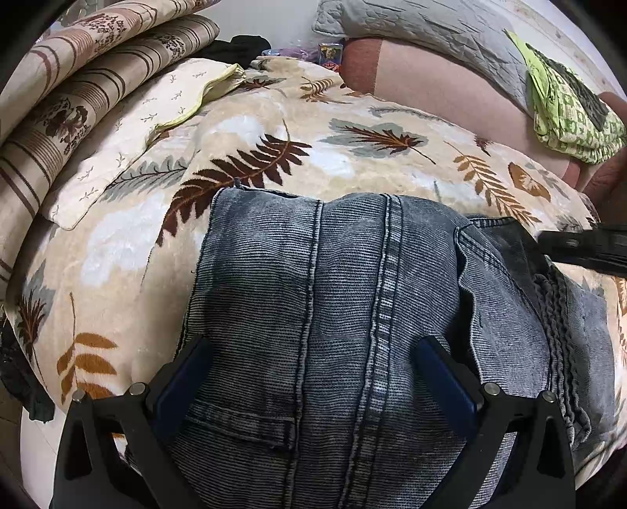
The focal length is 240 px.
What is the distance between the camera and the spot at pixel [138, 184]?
7.4 in
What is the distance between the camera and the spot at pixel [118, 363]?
4.0 in
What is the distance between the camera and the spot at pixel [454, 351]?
3.7 in
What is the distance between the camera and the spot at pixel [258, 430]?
2.9 in
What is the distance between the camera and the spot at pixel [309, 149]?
9.4 in
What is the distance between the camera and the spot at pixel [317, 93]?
15.2 in
